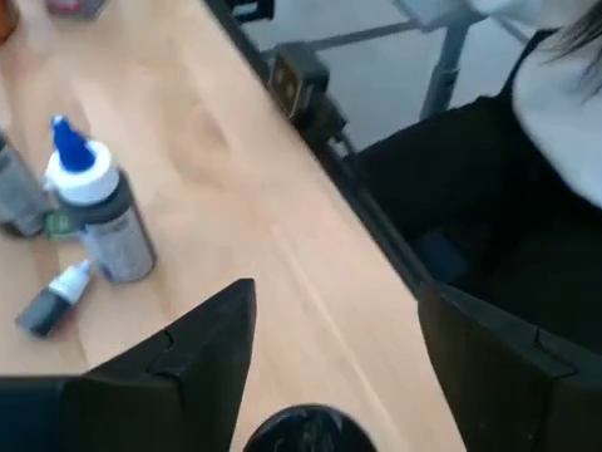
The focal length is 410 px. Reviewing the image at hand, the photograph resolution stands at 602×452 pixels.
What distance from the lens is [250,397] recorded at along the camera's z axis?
22.9cm

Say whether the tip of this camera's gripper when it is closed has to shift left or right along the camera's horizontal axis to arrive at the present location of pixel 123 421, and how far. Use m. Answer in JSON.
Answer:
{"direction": "left", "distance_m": 0.030}

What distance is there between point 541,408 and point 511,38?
227.6cm

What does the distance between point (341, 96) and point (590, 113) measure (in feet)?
4.22

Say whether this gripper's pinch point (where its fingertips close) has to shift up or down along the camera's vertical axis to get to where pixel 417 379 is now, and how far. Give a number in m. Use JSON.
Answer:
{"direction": "down", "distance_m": 0.074}

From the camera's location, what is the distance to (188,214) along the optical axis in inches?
11.44

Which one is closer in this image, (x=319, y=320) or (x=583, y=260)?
(x=319, y=320)

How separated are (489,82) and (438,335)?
6.172ft

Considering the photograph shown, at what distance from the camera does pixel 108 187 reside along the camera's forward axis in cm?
19.1

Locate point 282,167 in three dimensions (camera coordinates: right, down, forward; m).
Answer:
(-0.015, -0.046, 0.325)

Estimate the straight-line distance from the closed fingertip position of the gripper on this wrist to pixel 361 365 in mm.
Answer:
154

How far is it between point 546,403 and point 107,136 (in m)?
0.34

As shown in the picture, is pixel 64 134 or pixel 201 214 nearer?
pixel 64 134

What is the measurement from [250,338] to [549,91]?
614 millimetres

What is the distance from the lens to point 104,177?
0.19m

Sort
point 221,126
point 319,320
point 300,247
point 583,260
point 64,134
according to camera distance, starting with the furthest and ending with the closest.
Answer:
point 583,260, point 221,126, point 300,247, point 319,320, point 64,134

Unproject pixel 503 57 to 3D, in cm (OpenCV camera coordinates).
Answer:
(91.0, -75.9, 181.6)

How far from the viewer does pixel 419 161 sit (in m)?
0.63

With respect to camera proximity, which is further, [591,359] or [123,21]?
[123,21]

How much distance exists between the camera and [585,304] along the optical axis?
1.762 ft

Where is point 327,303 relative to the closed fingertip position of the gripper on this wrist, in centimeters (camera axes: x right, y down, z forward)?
(0.7, 3.0, 15.7)

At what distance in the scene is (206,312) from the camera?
0.08 meters

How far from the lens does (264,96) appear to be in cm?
36.7

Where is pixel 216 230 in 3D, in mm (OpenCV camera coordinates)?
(-60, 3, 286)

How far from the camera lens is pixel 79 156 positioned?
179mm

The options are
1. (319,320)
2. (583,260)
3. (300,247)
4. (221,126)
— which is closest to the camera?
(319,320)

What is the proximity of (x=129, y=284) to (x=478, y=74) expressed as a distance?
6.011ft
